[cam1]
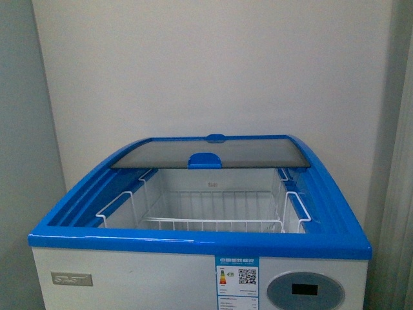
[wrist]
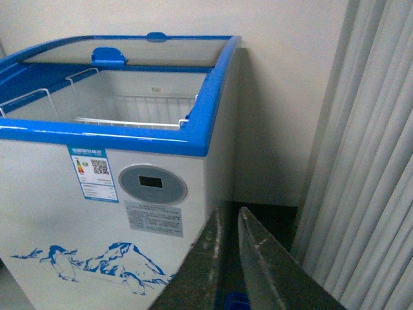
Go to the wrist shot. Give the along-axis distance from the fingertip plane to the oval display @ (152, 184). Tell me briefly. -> Around 256 mm forward.
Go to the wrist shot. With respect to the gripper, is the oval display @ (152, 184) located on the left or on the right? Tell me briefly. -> Left, judging by the image.
